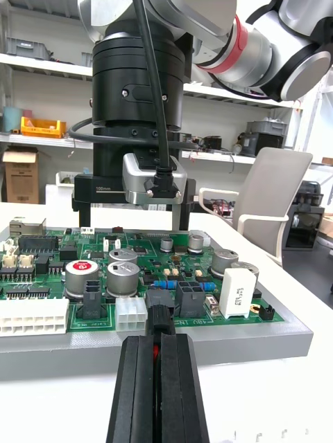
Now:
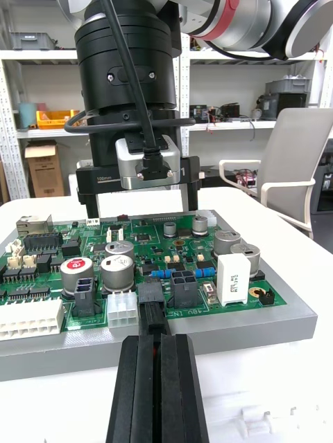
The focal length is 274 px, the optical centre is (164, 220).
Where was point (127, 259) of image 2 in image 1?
[133, 266]
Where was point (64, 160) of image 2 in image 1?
[43, 169]
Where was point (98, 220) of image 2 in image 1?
[92, 229]
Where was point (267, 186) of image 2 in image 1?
[244, 218]
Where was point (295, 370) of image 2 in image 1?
[285, 389]
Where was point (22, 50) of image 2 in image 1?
[16, 56]
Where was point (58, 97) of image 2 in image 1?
[46, 107]
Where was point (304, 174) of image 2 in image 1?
[279, 210]
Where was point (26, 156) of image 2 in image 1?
[4, 160]
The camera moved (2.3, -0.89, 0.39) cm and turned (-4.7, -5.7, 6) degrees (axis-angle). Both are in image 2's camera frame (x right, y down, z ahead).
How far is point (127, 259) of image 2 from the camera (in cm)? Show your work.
Same point in image 1: (133, 266)
Lens distortion: small
Without the rotation = (133, 266) rotated by (4.7, 5.7, -6) degrees = (164, 245)
Disparity in x = 164 - 127 = 37 px
Pixels from centre = 164 - 164 = 0 px
Depth = (focal length * move right - pixels from centre * move ahead) / disparity = (274 * 2.3 - 0 * 0.39) / 37 = (630.2 - 0) / 37 = 630.2 / 37 = 17.0 cm
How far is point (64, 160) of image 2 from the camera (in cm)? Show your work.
Same point in image 1: (43, 169)
Lens distortion: small
Without the rotation = (43, 169) rotated by (4.7, 5.7, -6) degrees = (67, 159)
Disparity in x = 67 - 64 = 3 px, too small to triangulate
Estimated depth ≈ 257.5 cm
